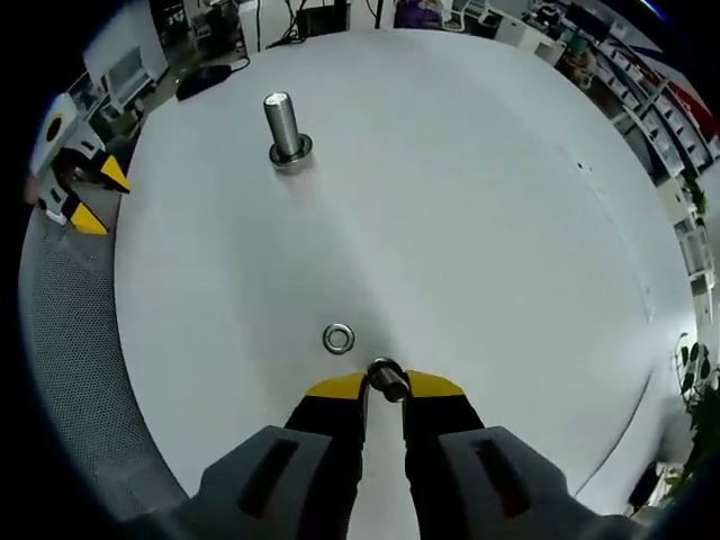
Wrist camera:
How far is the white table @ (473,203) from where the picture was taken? 17.8 centimetres
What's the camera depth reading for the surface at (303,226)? 16.2 centimetres
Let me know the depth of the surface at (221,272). 14.8 centimetres
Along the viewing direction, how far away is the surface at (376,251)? 16.0 centimetres
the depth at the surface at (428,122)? 20.7 centimetres
